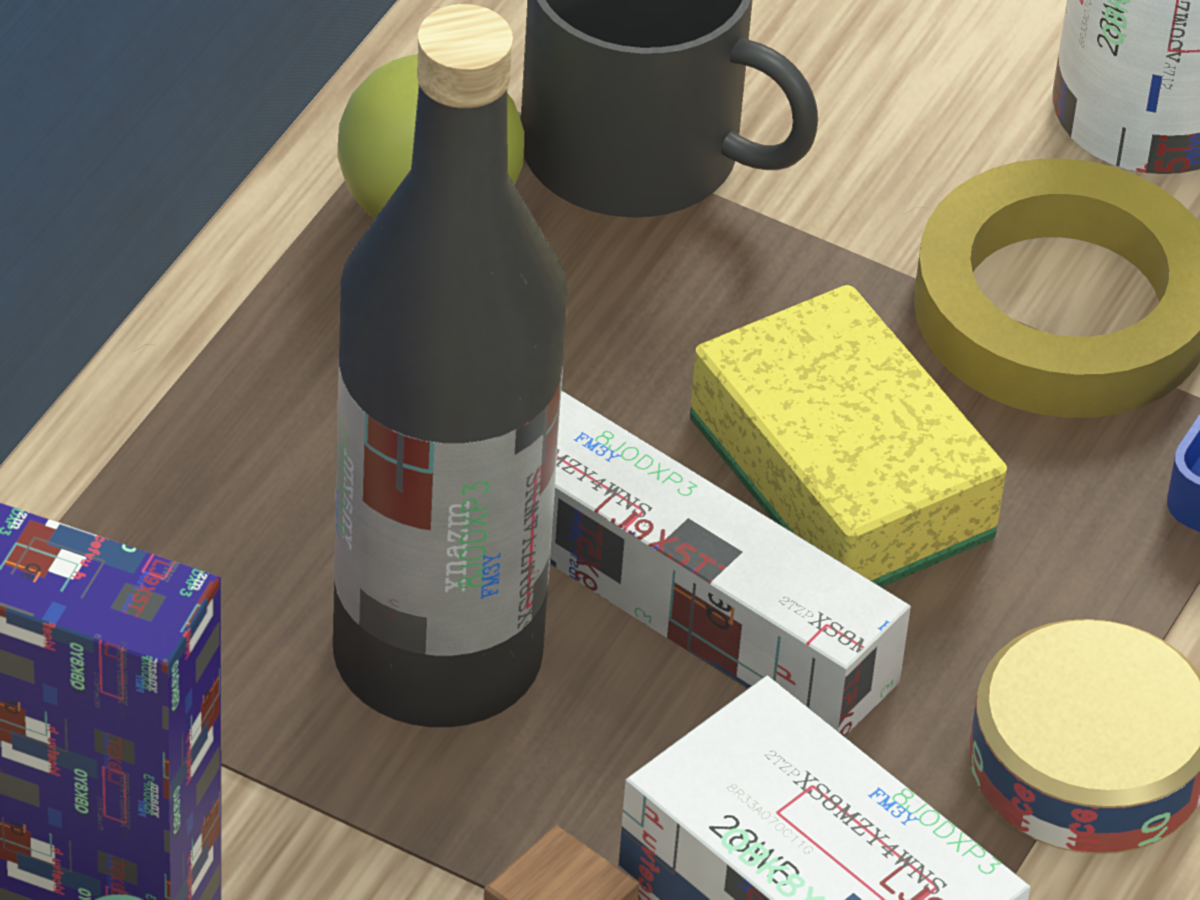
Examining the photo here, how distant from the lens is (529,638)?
1900 mm

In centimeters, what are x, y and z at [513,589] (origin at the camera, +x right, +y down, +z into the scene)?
(-3.0, 4.8, 186.9)

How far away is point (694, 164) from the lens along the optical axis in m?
2.075

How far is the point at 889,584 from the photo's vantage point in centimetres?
196.6

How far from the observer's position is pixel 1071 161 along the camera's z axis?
2.085 meters

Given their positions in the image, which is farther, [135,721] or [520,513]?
[520,513]

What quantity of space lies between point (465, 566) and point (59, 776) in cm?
17.1

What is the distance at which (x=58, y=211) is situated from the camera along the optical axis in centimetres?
259.3

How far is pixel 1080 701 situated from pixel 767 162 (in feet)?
0.958

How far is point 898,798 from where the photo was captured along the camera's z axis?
5.931 feet

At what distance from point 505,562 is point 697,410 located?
0.176 m

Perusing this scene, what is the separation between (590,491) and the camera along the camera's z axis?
1.931m

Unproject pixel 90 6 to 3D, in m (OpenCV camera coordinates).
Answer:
(-0.240, -0.209, 2.532)

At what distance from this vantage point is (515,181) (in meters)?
2.055

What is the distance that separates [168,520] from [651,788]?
0.838ft

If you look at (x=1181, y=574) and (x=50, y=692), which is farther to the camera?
(x=1181, y=574)
